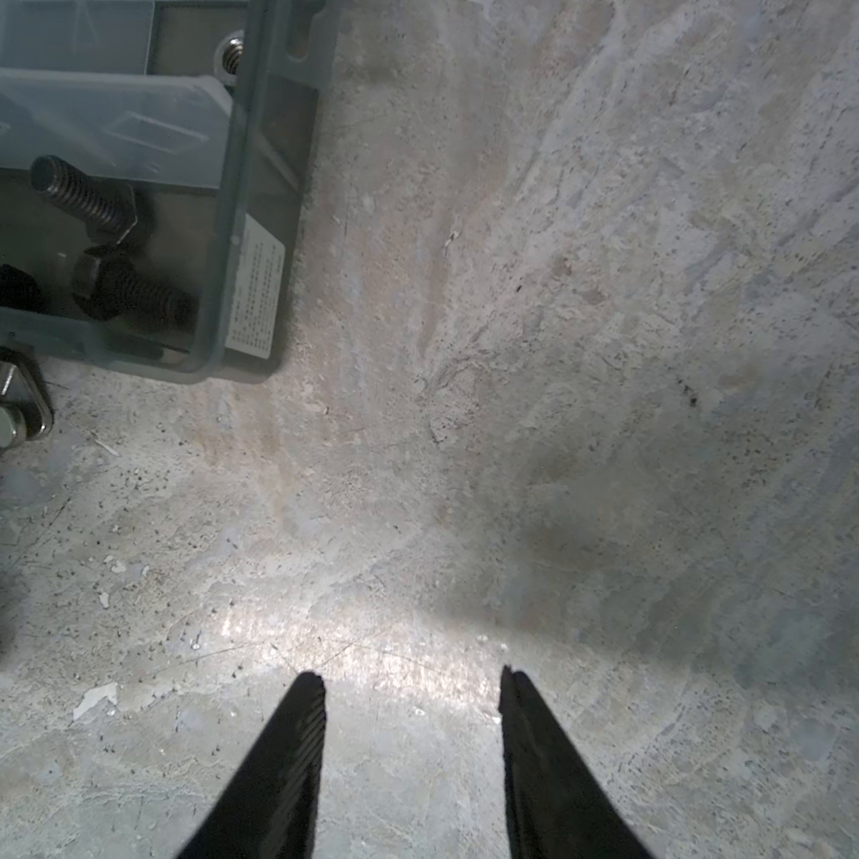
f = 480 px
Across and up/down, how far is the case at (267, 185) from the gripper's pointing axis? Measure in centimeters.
left: 3.8, up: 8.2

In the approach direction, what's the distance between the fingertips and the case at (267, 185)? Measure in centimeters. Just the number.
9.0

